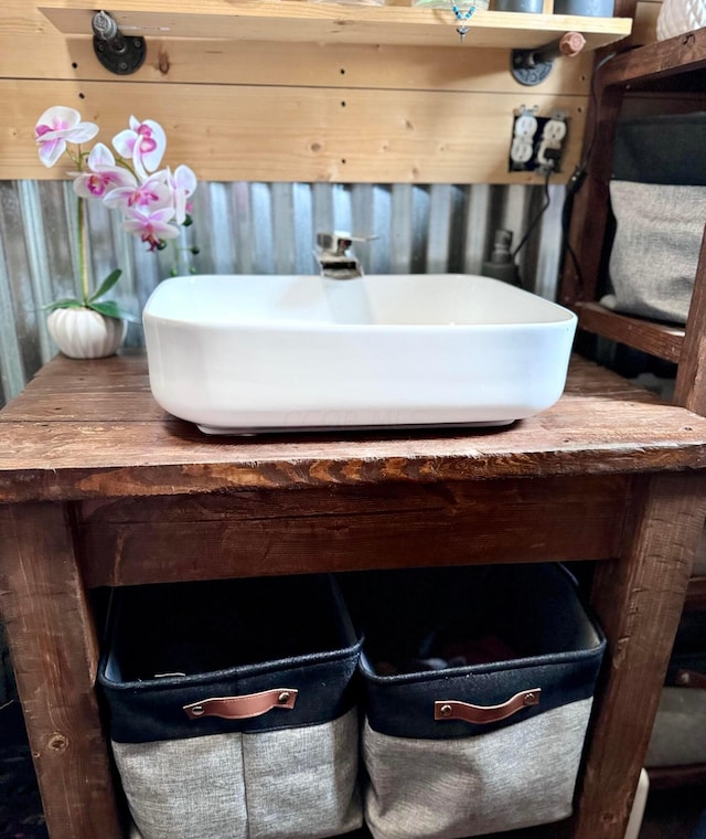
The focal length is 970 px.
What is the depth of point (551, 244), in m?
1.469
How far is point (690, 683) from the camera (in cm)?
143.8
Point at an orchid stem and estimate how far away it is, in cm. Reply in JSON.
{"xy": [82, 235], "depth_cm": 132.5}
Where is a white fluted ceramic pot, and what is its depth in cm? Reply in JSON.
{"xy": [86, 332], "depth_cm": 131.5}
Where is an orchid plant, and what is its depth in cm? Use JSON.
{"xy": [117, 189], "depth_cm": 123.3}
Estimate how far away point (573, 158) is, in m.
1.430
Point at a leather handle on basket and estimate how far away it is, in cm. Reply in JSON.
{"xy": [243, 704], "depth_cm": 111.6}
